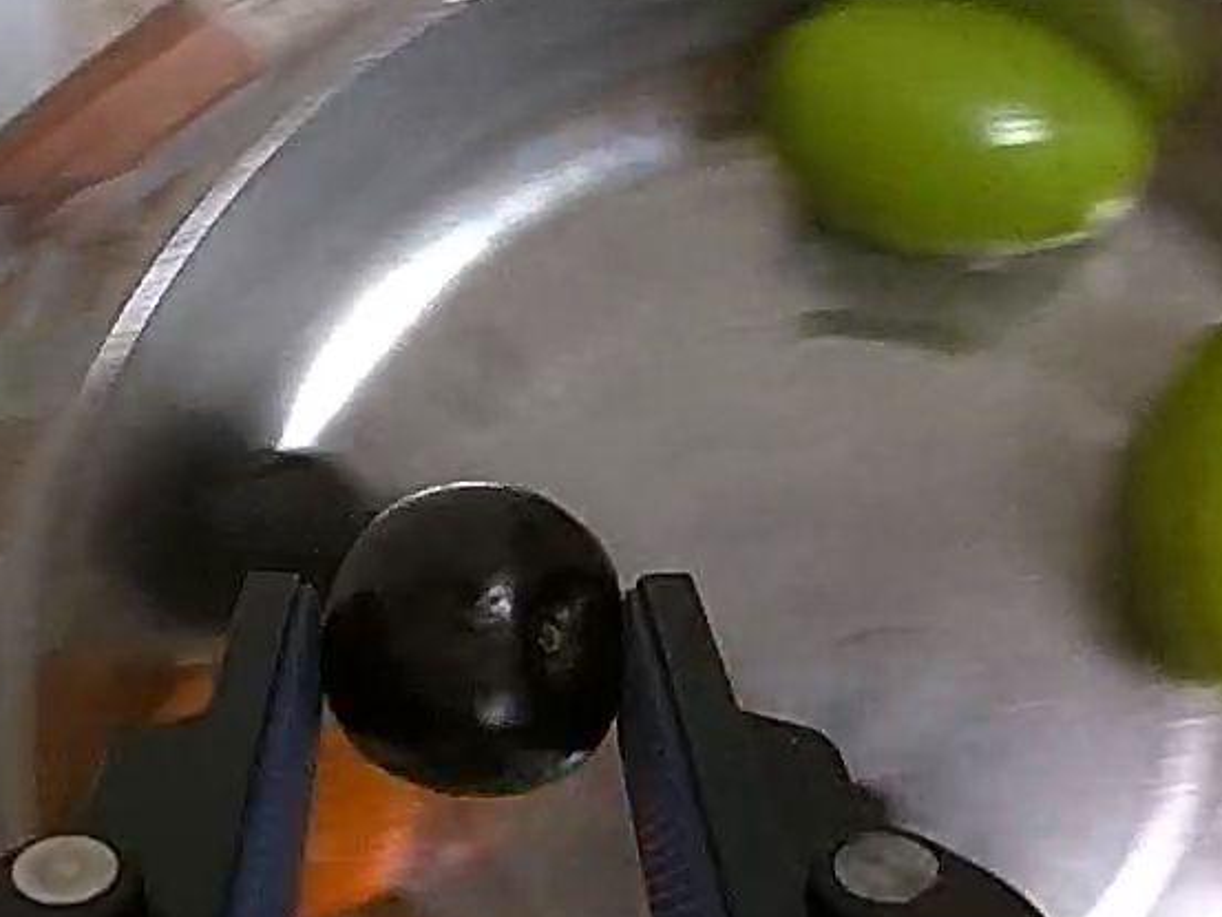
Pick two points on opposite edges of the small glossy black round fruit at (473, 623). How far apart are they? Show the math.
Actual size ≈ 2.9 cm
Edges: (473, 482), (473, 798)
Size in pixels = 798 − 482 = 316 px
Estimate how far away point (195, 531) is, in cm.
20.0
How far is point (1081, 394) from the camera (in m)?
0.188
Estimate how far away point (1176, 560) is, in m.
0.155
